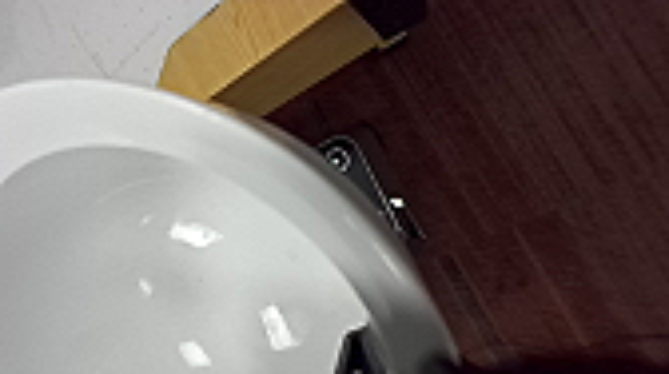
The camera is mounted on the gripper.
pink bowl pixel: not visible
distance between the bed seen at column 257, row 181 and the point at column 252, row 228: not in this picture
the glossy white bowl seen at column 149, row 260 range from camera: 179 millimeters
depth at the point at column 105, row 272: 174 millimeters
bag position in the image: no bag in view
